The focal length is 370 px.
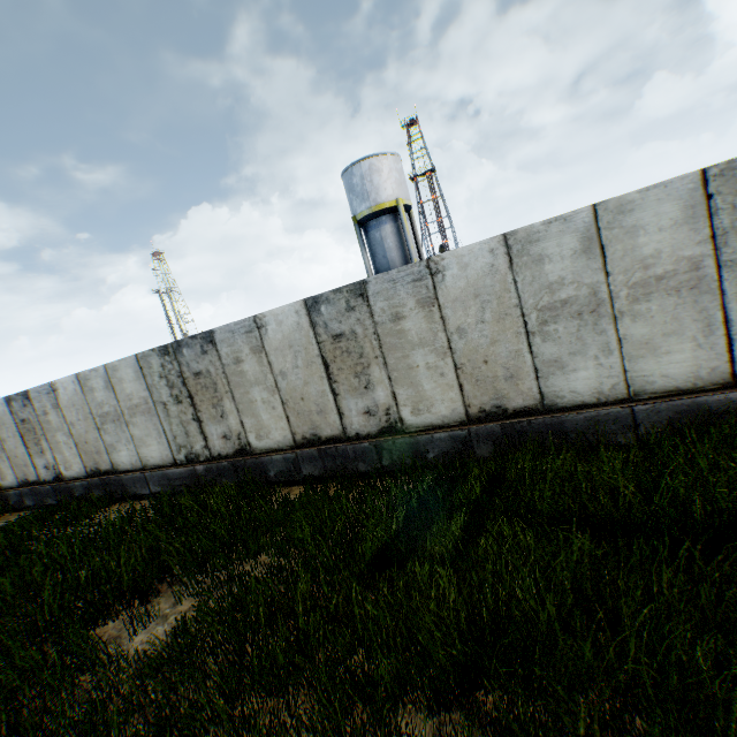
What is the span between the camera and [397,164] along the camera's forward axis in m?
23.6

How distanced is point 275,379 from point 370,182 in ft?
64.1

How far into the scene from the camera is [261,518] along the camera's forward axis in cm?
642

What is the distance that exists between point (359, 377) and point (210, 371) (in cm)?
361

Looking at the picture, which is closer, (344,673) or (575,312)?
(344,673)

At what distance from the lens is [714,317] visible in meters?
5.00

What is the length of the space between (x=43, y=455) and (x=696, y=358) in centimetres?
1607

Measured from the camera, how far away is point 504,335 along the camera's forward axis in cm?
597

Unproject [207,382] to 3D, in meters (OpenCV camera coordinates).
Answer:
(-3.65, 0.33, 8.37)

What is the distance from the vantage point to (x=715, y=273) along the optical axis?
489cm

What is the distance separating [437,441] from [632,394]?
312 cm

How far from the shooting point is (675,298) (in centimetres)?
510

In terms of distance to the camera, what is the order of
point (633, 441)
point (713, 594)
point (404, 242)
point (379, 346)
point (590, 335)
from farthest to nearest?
point (404, 242) > point (379, 346) > point (590, 335) > point (633, 441) > point (713, 594)

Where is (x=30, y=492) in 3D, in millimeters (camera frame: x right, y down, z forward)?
(-10978, 4021, 11969)

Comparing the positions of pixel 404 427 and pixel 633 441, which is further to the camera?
pixel 404 427

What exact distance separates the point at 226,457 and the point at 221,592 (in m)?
4.04

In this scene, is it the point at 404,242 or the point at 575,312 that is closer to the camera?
the point at 575,312

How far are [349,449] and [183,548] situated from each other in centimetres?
325

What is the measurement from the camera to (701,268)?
16.2 ft

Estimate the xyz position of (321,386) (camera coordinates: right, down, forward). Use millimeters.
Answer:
(-931, 356, 7359)

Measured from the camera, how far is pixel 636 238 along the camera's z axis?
5.10m

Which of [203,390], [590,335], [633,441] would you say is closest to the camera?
[633,441]

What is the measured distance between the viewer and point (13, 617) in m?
5.71
